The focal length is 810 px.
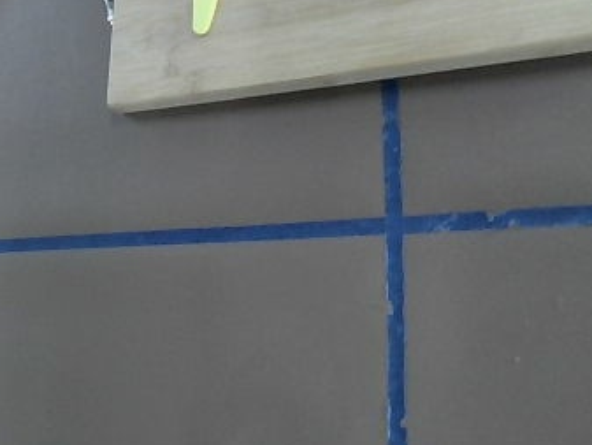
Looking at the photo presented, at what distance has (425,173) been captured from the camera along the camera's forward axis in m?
0.450

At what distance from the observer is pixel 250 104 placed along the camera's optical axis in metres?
0.501

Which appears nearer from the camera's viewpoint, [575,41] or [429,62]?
[575,41]

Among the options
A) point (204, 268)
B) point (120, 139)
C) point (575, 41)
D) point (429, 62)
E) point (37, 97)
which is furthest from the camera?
point (37, 97)

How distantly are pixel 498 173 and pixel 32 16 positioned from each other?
0.363 m

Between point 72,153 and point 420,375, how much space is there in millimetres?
279

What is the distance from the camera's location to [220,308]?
488 mm

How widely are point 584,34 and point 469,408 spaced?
0.633 ft

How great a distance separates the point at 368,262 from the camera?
1.495ft

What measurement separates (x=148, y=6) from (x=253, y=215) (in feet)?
0.527

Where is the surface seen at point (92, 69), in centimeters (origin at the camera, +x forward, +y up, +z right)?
(55.7, 10.8, -14.3)

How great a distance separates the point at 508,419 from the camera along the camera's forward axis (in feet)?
1.363

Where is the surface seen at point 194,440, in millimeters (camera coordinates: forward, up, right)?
(481, -128, -60)

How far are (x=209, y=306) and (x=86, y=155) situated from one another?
0.145 meters

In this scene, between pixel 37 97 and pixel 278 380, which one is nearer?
pixel 278 380

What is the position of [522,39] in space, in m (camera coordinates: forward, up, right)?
(0.424, 0.093, 0.114)

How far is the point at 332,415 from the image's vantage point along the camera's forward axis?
450mm

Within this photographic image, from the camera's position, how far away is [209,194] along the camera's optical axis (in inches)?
19.78

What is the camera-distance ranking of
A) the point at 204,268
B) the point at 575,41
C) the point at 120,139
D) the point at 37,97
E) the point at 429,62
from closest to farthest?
the point at 575,41 → the point at 429,62 → the point at 204,268 → the point at 120,139 → the point at 37,97

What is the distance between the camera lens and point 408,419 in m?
0.434

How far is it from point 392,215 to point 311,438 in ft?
0.425

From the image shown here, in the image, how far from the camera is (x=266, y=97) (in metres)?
0.497
